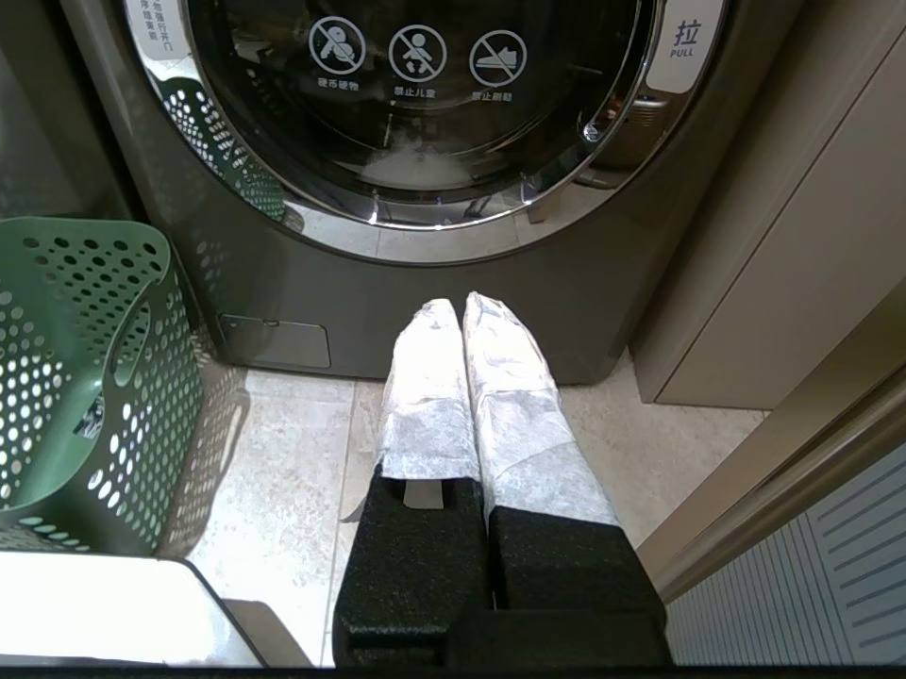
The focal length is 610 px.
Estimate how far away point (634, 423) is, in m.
0.97
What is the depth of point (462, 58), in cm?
56.2
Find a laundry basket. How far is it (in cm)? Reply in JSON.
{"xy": [7, 441], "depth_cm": 82.0}
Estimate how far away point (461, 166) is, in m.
0.66
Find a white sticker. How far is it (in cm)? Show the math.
Position in the image: (674, 62)
Edges: (659, 36), (709, 50)
Apparent span = sqrt((709 - 659)^2 + (50 - 36)^2) = 52 px
Physical span ≈ 4.8 cm
Depth = focal length * physical span / apparent span = 610 * 4.8 / 52 = 56.3 cm
